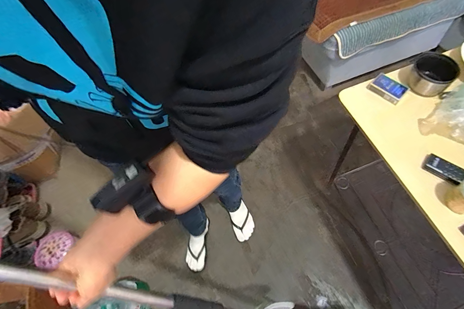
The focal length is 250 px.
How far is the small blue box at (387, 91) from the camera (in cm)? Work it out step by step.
Endpoints: (372, 79), (402, 97)
Real span ≈ 9.3 cm
Span in pixels = √((402 - 372)² + (97 - 79)²) = 35 px
Depth = focal length · real span / span in pixels = 250 · 9.3 / 35 = 66.4 cm
